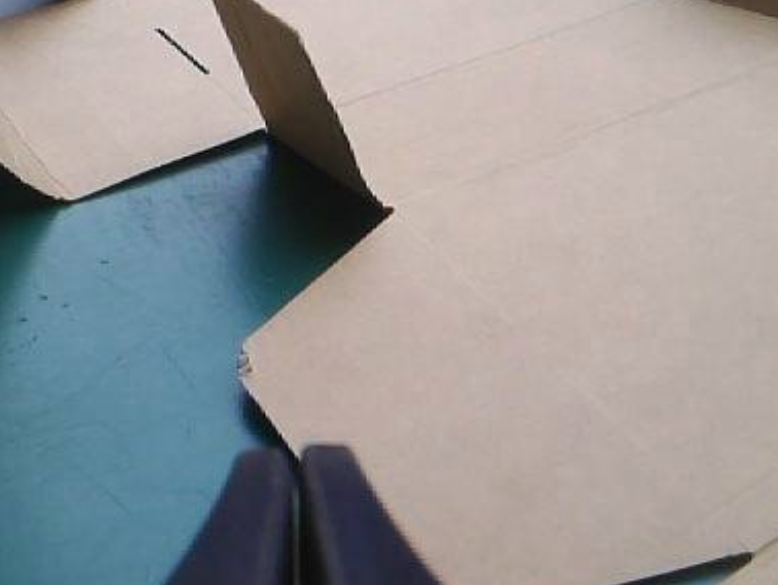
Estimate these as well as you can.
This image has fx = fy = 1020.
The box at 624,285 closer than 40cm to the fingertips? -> Yes.
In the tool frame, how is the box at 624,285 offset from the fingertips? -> 13.4cm right, 8.1cm down and 26.8cm forward.
